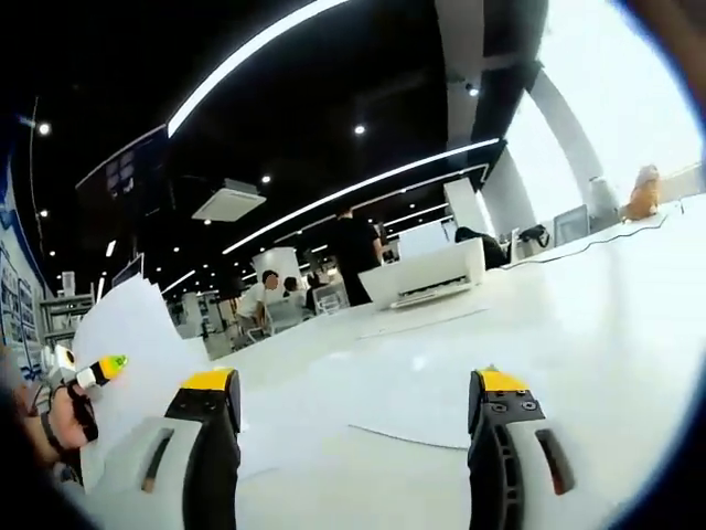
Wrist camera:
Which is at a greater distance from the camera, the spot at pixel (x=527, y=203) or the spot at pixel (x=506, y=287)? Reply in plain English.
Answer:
The spot at pixel (x=527, y=203), I'd say.
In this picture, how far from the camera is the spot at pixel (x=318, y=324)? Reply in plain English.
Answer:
About 35.3 in from the camera.
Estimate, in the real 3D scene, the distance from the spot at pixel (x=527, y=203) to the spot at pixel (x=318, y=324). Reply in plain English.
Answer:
roughly 171.8 in
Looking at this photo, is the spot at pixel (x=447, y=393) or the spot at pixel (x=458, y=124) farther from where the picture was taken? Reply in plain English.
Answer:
That's the spot at pixel (x=458, y=124).
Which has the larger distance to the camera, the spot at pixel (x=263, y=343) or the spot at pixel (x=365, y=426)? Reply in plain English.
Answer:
the spot at pixel (x=263, y=343)
